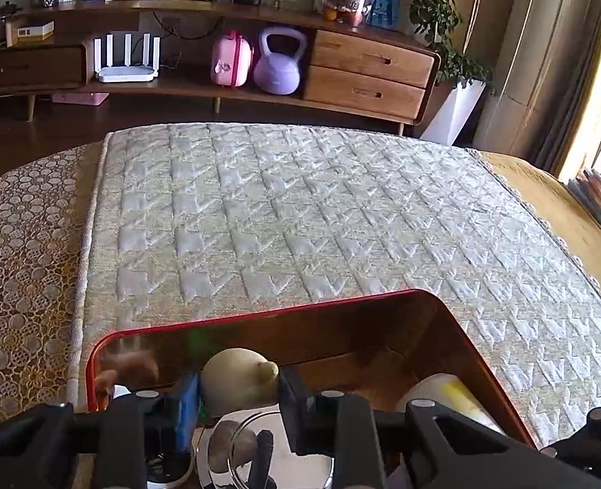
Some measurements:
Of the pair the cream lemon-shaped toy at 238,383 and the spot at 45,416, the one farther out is the cream lemon-shaped toy at 238,383.
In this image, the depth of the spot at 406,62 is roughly 1.51 m.
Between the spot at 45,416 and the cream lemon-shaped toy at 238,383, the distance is 0.07 m.
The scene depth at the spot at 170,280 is 0.27 m.
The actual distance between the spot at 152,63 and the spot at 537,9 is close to 1.65 m.
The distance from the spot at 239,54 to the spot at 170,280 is 1.37 m.
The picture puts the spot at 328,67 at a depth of 1.49 m.
